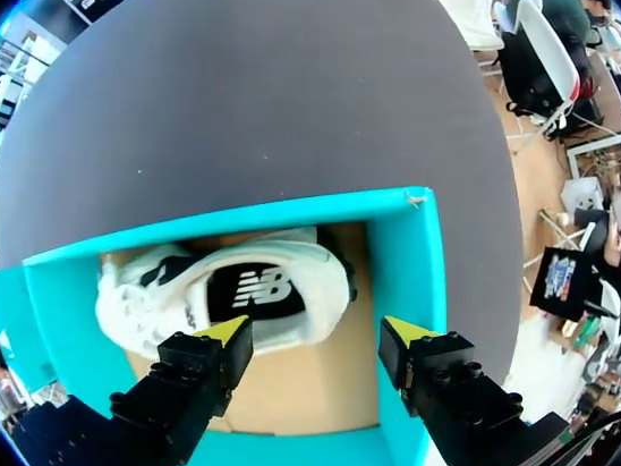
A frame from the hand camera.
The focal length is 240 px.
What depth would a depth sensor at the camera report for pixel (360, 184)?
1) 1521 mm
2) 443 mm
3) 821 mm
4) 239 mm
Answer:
4
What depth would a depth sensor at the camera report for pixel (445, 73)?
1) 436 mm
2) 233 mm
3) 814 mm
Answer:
2
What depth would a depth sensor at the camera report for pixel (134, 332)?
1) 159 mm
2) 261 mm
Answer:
1
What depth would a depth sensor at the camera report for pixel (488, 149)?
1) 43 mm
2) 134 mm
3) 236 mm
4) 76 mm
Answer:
3
